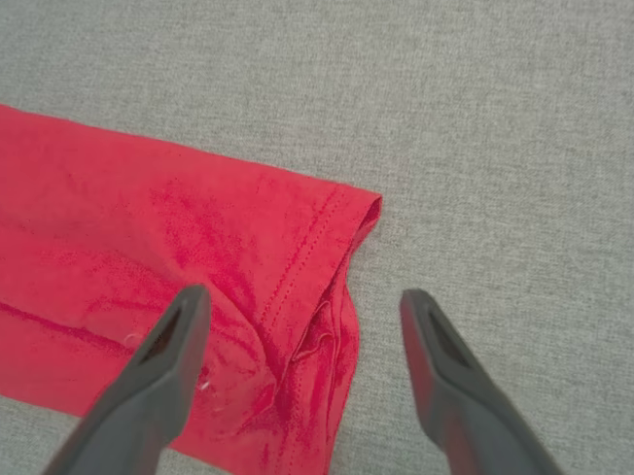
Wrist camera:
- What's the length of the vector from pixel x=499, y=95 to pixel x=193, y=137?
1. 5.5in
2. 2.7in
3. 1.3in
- 1.
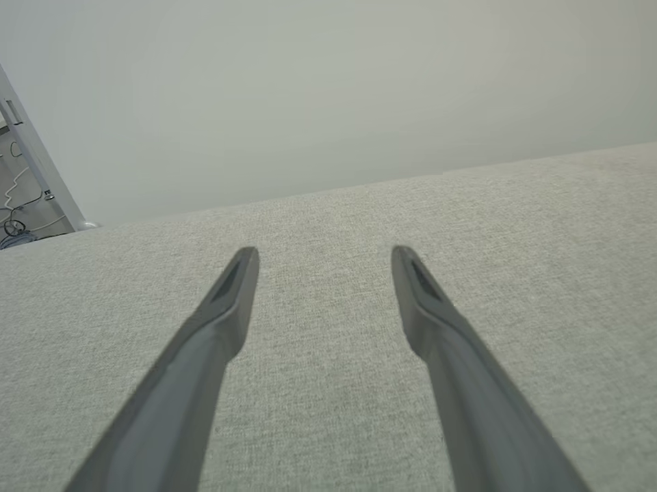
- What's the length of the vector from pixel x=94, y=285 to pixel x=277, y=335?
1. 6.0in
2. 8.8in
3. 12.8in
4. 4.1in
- 1.
